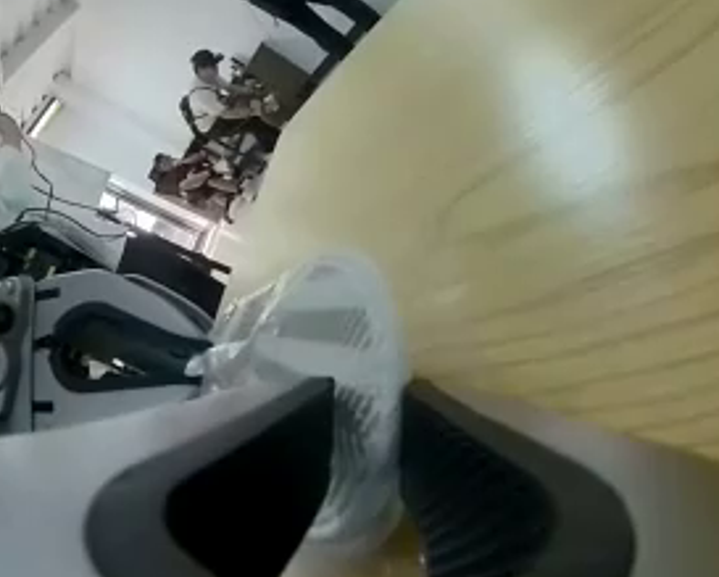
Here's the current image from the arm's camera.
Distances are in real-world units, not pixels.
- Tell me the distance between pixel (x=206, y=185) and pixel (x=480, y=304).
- Approximately 4.826 m.
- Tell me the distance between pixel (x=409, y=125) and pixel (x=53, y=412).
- Approximately 0.281 m.
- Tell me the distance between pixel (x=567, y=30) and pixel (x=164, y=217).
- Approximately 5.530 m.
